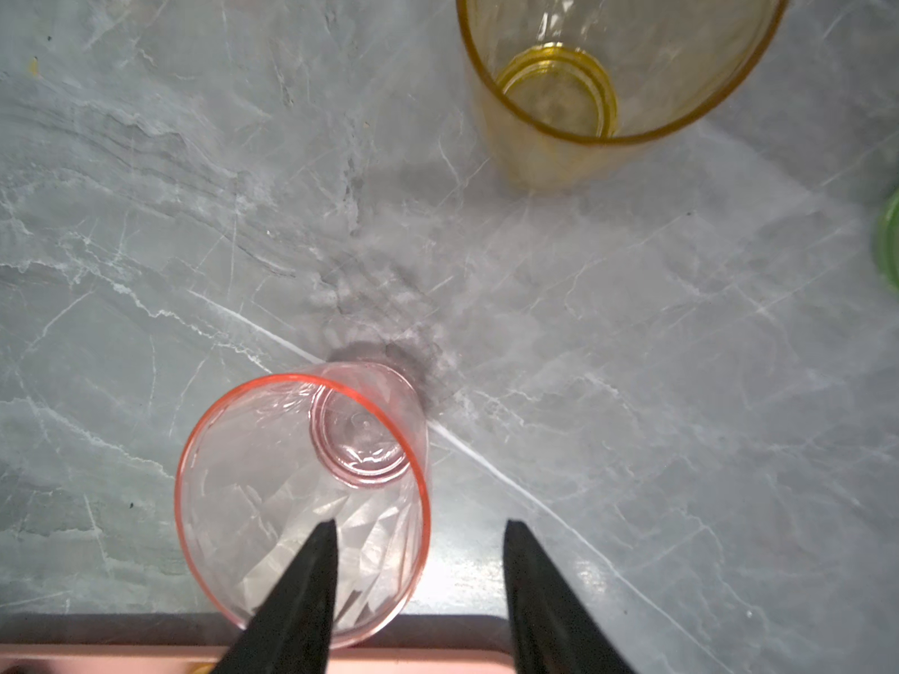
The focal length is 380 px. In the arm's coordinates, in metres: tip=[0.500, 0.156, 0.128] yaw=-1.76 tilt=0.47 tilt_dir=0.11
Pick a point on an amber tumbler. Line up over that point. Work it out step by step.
Amber tumbler: at (592, 76)
Spot straight below the gripper: (443, 421)
Gap right in the picture ≈ 0.072 m
Gap up in the picture ≈ 0.160 m
Picture right, in the arm's axes = (cos(yaw), sin(yaw)) = (cos(-1.76), sin(-1.76)) = (-0.188, -0.982)
Picture up, in the arm's axes = (-sin(yaw), cos(yaw)) = (0.982, -0.188)
Move = gap right × picture right + gap up × picture up = 0.072 × (-0.188, -0.982) + 0.160 × (0.982, -0.188) = (0.144, -0.101) m
Goal = tip + move = (0.500, 0.156) + (0.144, -0.101) = (0.644, 0.055) m
Distance to move = √(0.144² + (-0.101)²) = 0.176 m
Lined up already (within 0.02 m)? 0.176 ≥ 0.02, so no
